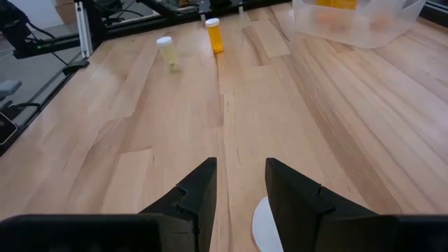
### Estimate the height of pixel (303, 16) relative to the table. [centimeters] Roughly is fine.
3

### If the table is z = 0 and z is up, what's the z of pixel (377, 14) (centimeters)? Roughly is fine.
6

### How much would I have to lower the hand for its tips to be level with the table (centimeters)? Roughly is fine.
11

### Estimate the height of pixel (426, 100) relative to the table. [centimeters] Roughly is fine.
0

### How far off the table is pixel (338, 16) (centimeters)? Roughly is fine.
5

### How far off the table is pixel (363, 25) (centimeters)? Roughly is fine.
4

